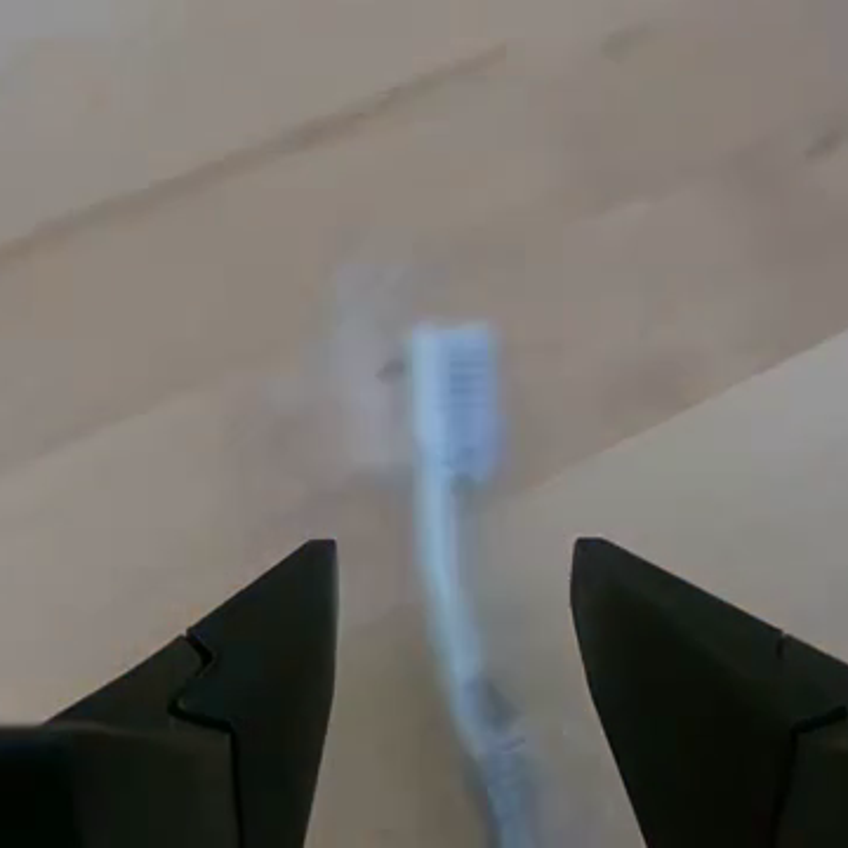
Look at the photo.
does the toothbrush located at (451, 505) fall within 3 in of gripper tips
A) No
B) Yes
B
